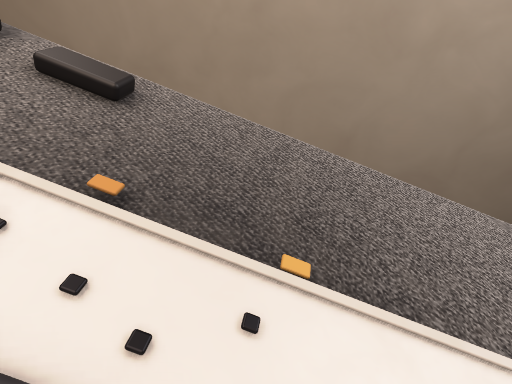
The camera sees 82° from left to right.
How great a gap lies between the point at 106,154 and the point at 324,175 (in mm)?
308

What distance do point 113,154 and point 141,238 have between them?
0.14 m

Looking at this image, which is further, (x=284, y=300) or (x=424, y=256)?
(x=424, y=256)

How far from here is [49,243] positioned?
22.8cm

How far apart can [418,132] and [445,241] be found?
1.57m

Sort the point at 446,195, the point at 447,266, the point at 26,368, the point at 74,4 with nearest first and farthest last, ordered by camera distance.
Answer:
1. the point at 26,368
2. the point at 447,266
3. the point at 74,4
4. the point at 446,195

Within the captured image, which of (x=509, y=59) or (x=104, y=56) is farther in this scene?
(x=104, y=56)

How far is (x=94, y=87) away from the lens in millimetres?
422

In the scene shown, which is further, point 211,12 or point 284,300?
point 211,12

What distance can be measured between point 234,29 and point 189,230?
164.7 centimetres

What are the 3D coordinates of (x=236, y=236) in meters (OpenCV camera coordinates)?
(-0.021, 0.047, 0.313)

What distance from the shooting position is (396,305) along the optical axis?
31.0 cm

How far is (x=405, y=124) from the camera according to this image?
1.75 m

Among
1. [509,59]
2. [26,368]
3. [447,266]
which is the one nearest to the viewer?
[26,368]

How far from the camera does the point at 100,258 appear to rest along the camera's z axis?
0.23 meters

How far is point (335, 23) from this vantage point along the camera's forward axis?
1.53 meters

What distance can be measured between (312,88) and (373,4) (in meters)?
0.49

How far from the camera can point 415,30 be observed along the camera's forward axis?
4.848 ft

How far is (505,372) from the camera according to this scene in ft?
0.88

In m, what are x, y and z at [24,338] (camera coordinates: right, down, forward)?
(-0.141, 0.089, 0.179)

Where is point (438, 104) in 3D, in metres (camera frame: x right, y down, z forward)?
(1.026, -0.492, 1.653)

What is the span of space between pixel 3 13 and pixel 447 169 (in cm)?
298.2

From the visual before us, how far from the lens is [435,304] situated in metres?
0.33
